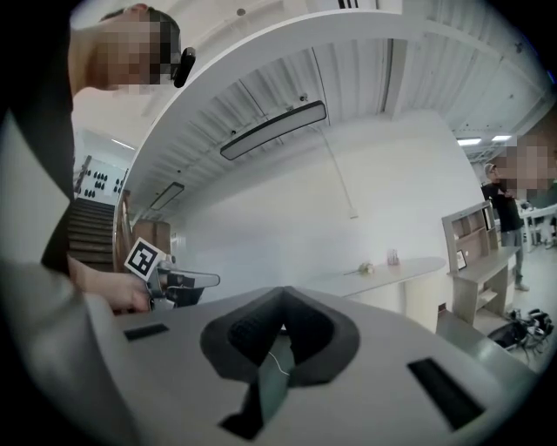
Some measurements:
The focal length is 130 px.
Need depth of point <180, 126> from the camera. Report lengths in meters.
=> 1.089 m.
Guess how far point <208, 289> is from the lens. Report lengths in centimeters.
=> 195.8 cm.
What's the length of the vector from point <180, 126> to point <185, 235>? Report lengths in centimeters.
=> 210.0 cm.
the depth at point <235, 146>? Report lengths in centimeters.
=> 124.9 cm.
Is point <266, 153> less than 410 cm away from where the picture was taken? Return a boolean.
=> True
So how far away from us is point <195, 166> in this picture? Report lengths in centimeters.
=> 181.0 cm.
